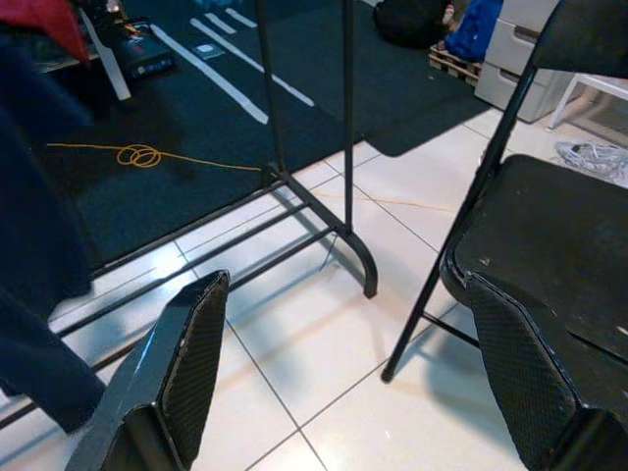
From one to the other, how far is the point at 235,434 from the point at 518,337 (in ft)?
2.629

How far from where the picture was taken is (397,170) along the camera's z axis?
4.131 ft

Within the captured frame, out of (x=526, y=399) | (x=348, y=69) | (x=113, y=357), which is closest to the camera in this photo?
(x=526, y=399)

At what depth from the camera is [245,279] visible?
855mm

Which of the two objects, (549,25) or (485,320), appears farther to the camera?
(549,25)

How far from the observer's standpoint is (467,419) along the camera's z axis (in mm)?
784

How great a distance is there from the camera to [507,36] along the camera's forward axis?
4.286ft

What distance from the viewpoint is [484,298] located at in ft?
0.331

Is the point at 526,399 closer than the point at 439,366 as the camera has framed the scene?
Yes

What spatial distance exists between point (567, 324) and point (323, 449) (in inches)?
19.47

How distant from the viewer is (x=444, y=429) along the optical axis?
2.532ft

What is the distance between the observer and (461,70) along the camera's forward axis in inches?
61.20

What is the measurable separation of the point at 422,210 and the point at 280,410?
666 mm

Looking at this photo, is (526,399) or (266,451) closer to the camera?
(526,399)

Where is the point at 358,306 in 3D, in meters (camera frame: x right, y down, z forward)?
(0.103, 0.179, 0.941)

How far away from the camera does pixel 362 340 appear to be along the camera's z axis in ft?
2.917

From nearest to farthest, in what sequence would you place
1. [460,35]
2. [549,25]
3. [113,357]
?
1. [549,25]
2. [113,357]
3. [460,35]

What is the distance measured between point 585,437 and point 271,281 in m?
0.940

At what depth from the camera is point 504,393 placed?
0.300 ft

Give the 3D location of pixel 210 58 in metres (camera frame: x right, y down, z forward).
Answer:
(-0.438, -0.725, 1.658)

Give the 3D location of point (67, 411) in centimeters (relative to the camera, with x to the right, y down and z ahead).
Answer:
(-42.0, 30.5, 66.9)

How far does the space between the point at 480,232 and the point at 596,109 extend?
128.2 cm
